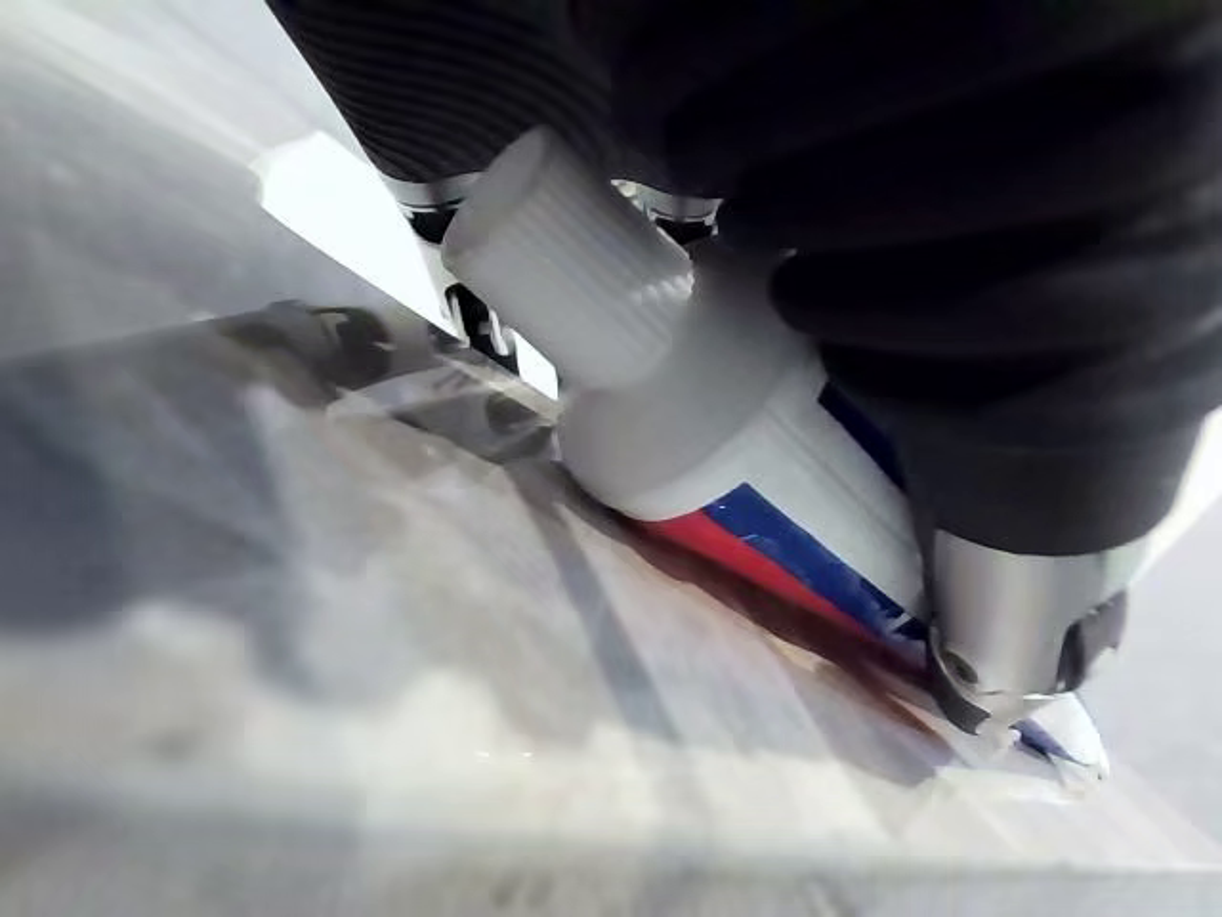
what is distance of the ribbed white cap to the camera
1: 0.042 meters 2: 0.130 meters 3: 0.074 meters
Answer:
3
Can the hand, opened 0.012 meters, get around the ribbed white cap?
1: No 2: Yes
Answer:
1
Need the ribbed white cap's length.
1: 0.022 meters 2: 0.033 meters 3: 0.015 meters
Answer:
2
